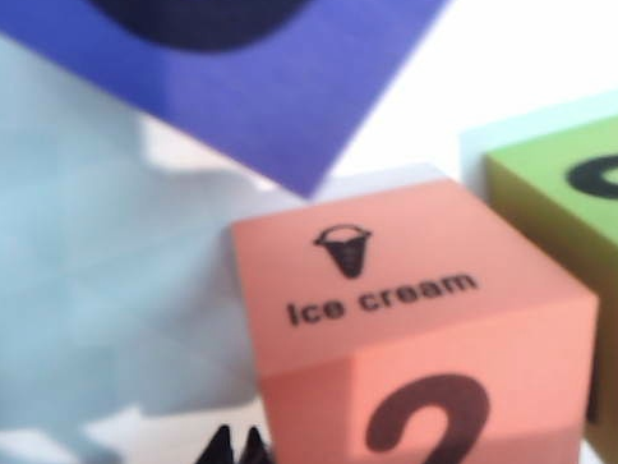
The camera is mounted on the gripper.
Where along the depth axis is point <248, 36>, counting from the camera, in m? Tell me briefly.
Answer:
Relative to the camera, point <248, 36> sits at a depth of 0.061 m.
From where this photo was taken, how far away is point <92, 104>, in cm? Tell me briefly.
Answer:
Point <92, 104> is at a depth of 10.9 cm.
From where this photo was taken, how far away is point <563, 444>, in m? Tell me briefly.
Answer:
The depth of point <563, 444> is 0.096 m.
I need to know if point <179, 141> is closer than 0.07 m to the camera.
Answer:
No.
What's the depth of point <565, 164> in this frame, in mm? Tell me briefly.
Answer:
Seen from the camera, point <565, 164> lies at a depth of 112 mm.
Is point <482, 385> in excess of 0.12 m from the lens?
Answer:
No.
